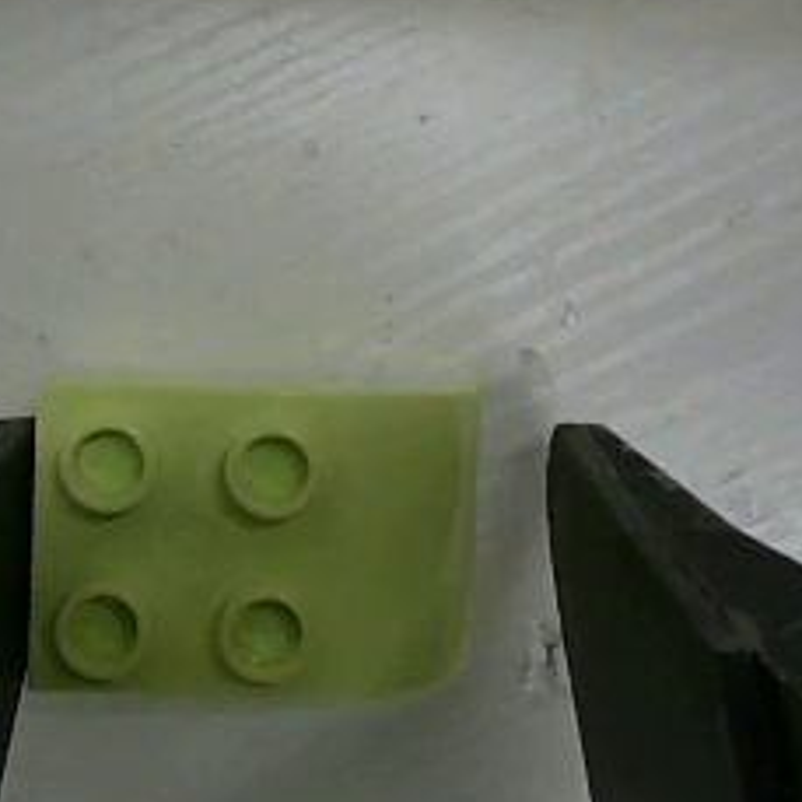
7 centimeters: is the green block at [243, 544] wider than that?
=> No.
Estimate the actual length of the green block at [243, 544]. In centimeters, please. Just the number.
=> 4
